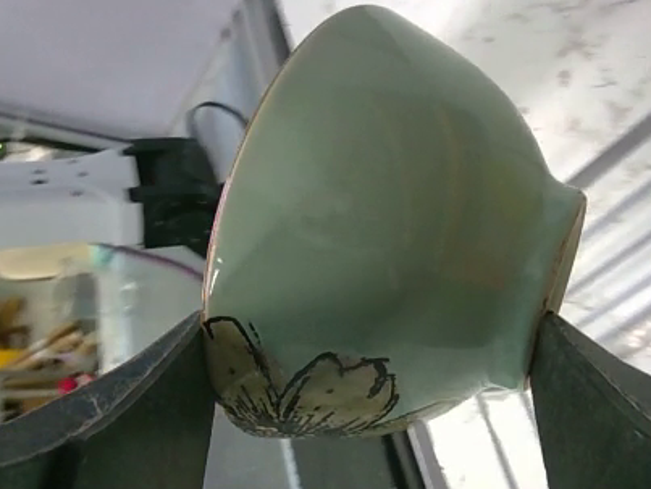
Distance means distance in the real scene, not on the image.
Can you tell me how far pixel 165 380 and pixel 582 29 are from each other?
34.0 cm

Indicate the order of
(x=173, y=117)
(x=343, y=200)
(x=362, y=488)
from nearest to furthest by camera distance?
(x=343, y=200) < (x=362, y=488) < (x=173, y=117)

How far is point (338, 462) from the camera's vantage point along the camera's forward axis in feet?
1.631

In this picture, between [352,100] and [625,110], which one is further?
[625,110]

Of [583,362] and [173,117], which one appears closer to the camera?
[583,362]

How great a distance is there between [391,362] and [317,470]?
41.7 cm

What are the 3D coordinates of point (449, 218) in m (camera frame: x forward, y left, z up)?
(0.129, -0.026, 0.005)

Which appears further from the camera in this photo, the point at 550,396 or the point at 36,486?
the point at 550,396

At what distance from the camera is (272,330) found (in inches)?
5.06

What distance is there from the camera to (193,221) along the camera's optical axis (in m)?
0.508

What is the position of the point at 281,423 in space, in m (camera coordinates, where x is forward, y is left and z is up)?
(0.139, 0.009, -0.039)

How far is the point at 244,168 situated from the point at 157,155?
0.409 m

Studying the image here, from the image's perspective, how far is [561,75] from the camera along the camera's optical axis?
36.6 centimetres

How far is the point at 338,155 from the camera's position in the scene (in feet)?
0.411

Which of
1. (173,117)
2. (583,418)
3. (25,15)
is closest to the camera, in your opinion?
(583,418)

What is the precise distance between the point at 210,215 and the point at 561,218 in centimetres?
39.9

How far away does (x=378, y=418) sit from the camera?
0.142 metres

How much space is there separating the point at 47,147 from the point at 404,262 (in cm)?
82.3

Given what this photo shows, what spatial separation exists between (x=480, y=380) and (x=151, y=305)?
782 mm

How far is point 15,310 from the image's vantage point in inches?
179.53

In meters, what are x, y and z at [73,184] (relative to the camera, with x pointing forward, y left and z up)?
(0.479, 0.183, 0.044)

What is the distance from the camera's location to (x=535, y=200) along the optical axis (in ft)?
0.457

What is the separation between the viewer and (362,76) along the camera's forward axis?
132 mm
